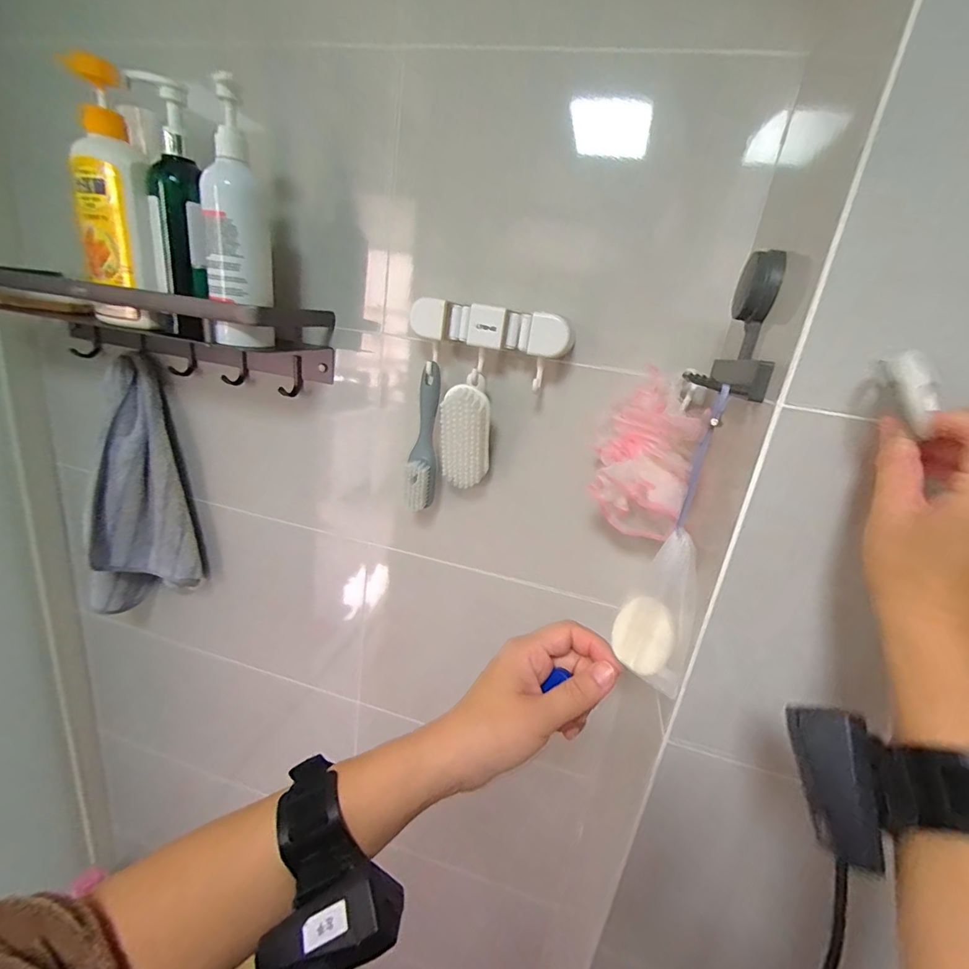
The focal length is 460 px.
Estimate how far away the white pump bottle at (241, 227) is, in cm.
48.4
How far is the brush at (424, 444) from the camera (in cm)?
57.2
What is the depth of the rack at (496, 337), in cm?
52.4
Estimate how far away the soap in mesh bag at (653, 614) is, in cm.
41.4
